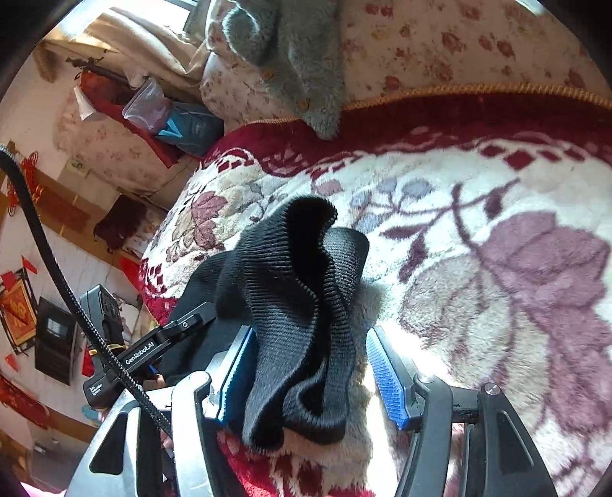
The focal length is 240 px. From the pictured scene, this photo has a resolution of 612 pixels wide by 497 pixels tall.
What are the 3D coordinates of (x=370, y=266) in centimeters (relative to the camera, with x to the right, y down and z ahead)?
(4.5, -0.4, 16.6)

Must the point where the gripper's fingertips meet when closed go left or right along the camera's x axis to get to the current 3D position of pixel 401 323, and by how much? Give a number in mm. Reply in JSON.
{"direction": "right", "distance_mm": 53}

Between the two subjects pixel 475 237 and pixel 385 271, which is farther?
pixel 385 271

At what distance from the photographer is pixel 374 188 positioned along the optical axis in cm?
21.1

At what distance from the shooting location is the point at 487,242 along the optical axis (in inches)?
4.42

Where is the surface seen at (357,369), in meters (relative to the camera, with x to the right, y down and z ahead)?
(0.030, 0.059, 0.132)

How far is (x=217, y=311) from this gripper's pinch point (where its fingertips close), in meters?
0.118

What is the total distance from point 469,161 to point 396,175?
74mm

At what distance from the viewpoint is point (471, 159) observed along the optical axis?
153 millimetres

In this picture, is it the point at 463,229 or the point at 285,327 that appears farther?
the point at 463,229

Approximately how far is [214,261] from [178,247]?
0.889 ft

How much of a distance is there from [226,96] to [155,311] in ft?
2.015

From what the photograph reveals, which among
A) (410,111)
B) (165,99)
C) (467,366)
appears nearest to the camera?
(467,366)

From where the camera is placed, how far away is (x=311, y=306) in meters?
0.094

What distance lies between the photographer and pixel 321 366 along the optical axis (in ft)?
0.289

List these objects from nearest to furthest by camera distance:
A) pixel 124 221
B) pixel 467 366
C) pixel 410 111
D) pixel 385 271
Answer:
pixel 467 366
pixel 385 271
pixel 410 111
pixel 124 221

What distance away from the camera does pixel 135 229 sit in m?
1.120

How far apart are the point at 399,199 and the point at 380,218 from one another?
2.5 centimetres

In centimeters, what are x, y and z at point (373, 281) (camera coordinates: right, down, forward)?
(4.5, 0.6, 15.7)

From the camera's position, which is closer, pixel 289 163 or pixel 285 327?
pixel 285 327

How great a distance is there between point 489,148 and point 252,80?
0.520 meters

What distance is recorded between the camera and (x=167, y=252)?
453mm

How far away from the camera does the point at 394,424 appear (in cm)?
10.0

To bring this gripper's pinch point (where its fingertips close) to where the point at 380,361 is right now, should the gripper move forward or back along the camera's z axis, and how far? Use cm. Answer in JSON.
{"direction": "back", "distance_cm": 3.6}

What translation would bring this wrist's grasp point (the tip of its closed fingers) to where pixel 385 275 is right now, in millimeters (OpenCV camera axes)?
(51, -34, 24)

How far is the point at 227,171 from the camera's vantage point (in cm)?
45.9

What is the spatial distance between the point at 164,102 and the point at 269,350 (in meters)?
1.018
